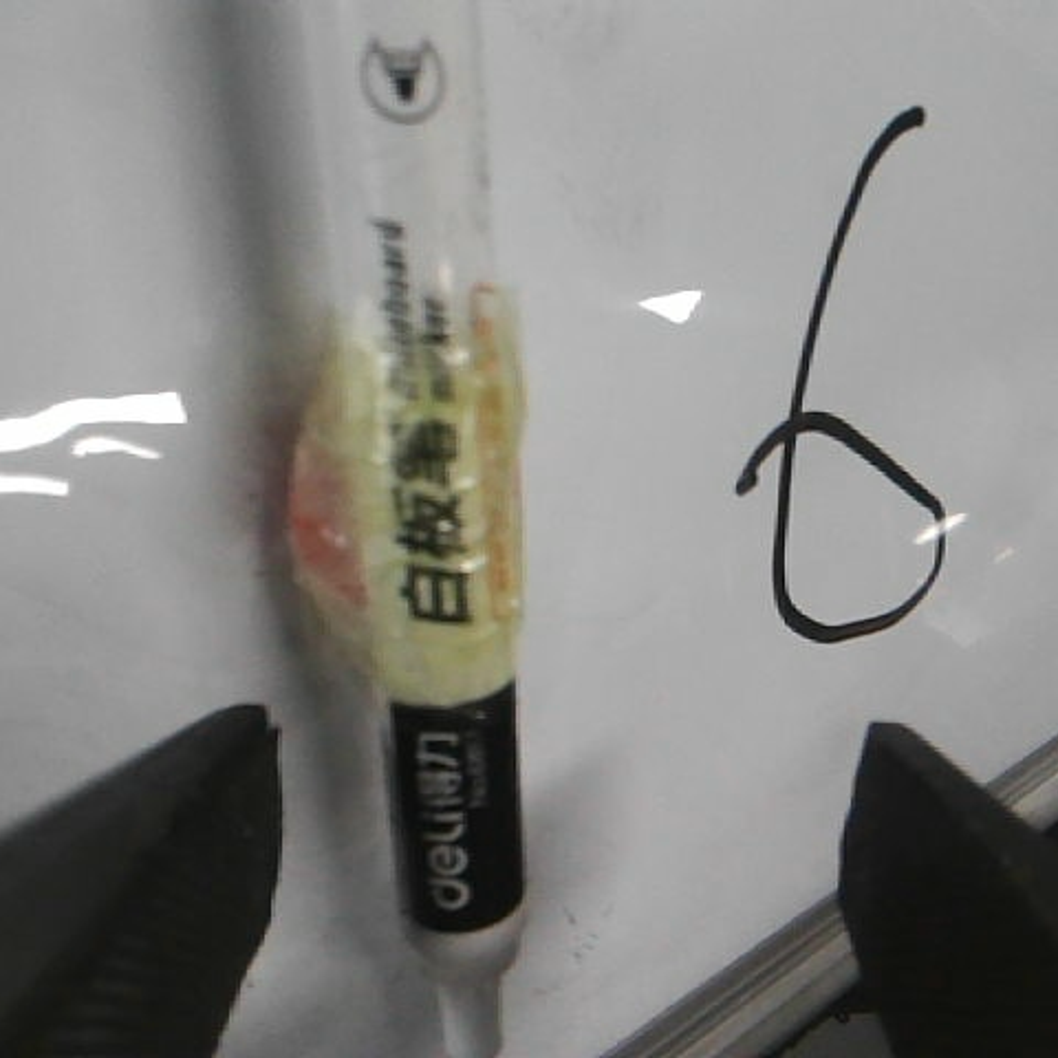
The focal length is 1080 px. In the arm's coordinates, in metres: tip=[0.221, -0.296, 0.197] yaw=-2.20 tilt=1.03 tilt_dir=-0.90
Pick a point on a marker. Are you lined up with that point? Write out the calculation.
Marker: pixel (404, 494)
Spot straight below the gripper: (539, 808)
Offset right in the image ≈ -0.026 m
Offset up in the image ≈ 0.019 m
Image right, in the arm's axes = (cos(yaw), sin(yaw)) = (cos(-2.20), sin(-2.20)) = (-0.589, -0.808)
Image up, in the arm's axes = (-sin(yaw), cos(yaw)) = (0.808, -0.589)
Move = offset right × image right + offset up × image up = -0.026 × (-0.589, -0.808) + 0.019 × (0.808, -0.589) = (0.031, 0.010) m
New position = tip + move = (0.221, -0.296) + (0.031, 0.010) = (0.252, -0.286) m
Distance to move = √(0.031² + 0.010²) = 0.033 m
Lined up (within 0.02 m)? 0.033 ≥ 0.02, so no
